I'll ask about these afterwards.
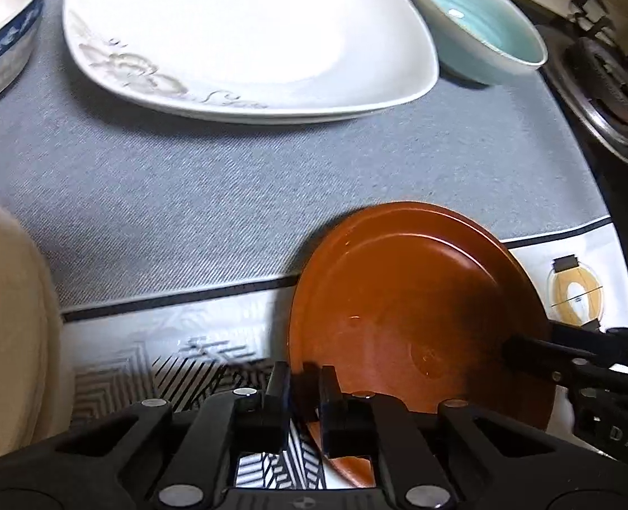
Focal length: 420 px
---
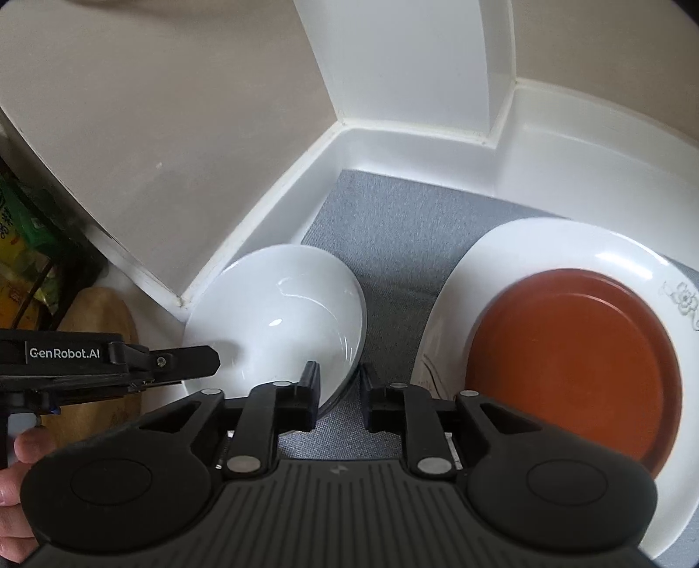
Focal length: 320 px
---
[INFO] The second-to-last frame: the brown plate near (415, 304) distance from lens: 7.4 inches.
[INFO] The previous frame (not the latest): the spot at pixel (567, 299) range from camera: 8.9 inches.
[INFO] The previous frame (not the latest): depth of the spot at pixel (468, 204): 8.7 inches.
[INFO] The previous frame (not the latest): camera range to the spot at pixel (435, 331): 7.3 inches.
